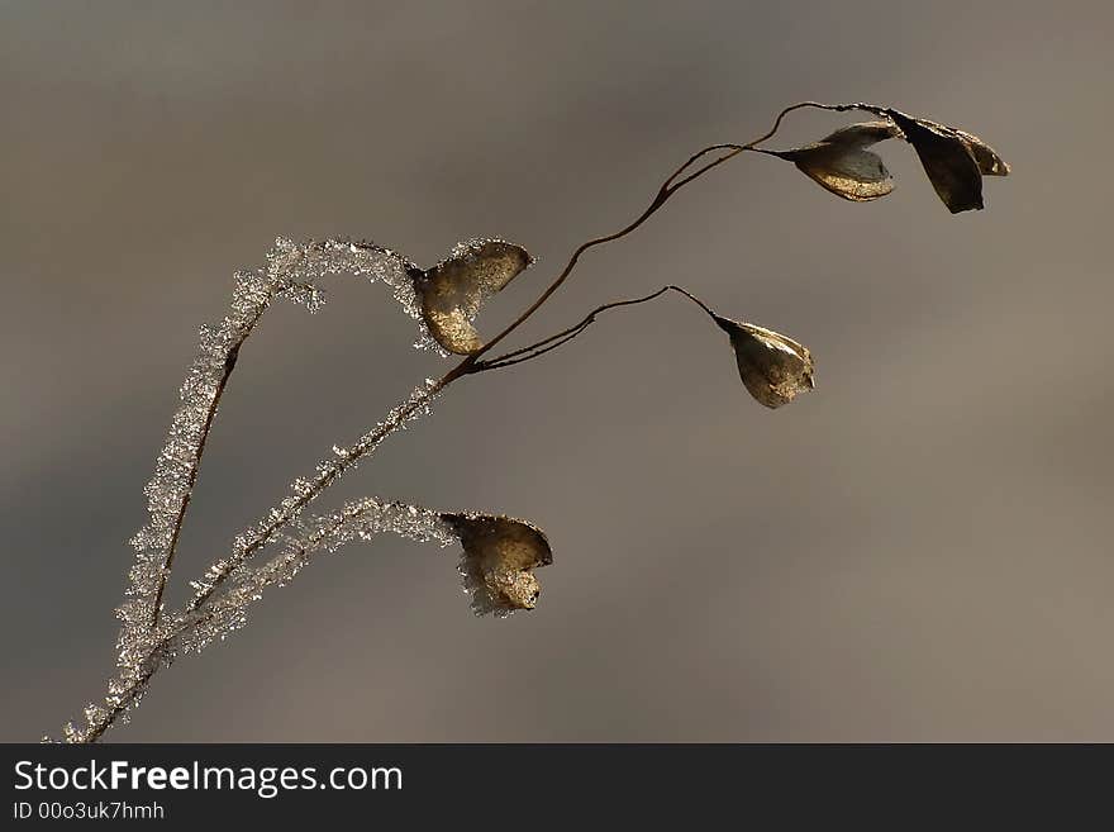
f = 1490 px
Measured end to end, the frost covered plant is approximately 7.8 centimeters.
